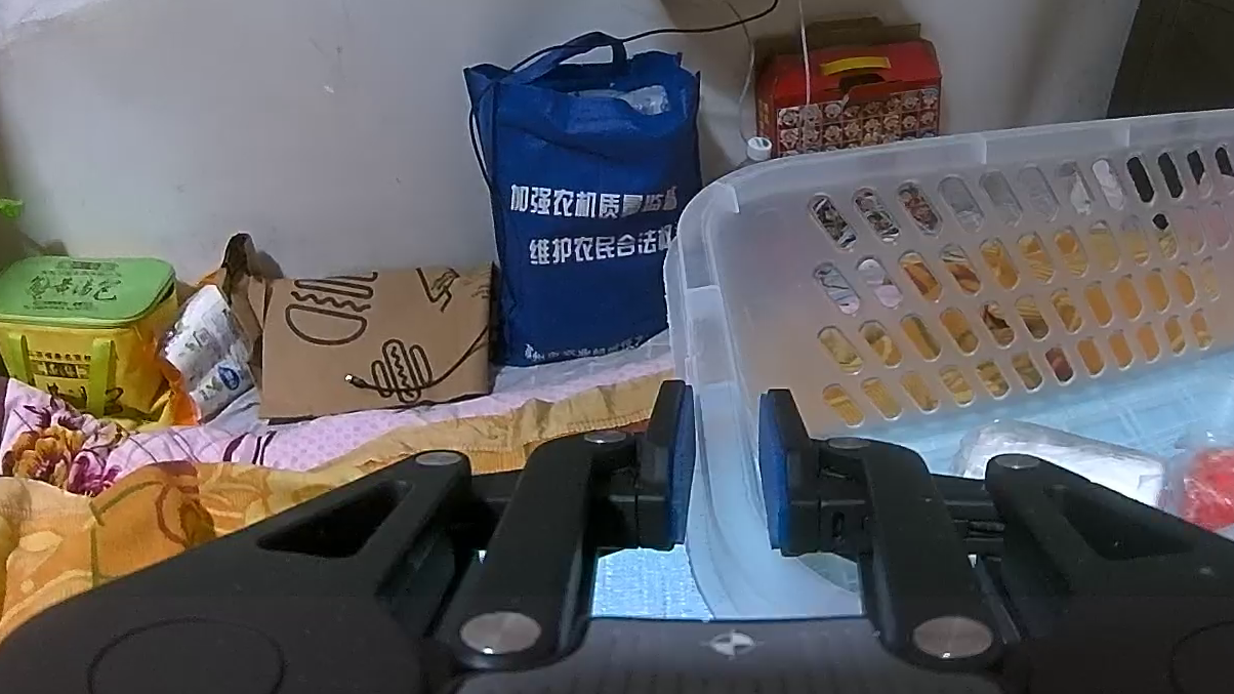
Operator: Which image direction, left or right, takes a centred tool toward the brown paper bag seen at (x=397, y=336)?
Robot: left
Operator: To centre the brown paper bag seen at (x=397, y=336) in the photo, should the camera be panned left or right?
Robot: left
